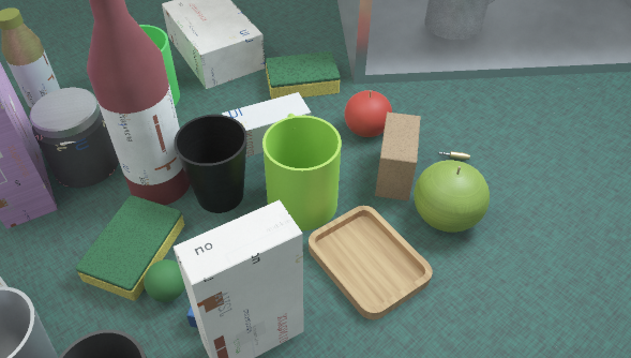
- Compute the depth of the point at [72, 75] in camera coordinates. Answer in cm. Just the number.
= 81.6
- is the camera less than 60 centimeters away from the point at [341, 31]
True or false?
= False.
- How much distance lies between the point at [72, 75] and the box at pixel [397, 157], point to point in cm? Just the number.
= 52.6
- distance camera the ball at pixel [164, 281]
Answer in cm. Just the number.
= 53.8
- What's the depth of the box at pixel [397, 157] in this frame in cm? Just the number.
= 61.5
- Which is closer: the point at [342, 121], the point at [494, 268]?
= point at [494, 268]
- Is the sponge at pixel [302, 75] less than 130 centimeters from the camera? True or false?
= True.
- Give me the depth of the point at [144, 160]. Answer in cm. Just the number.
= 58.8
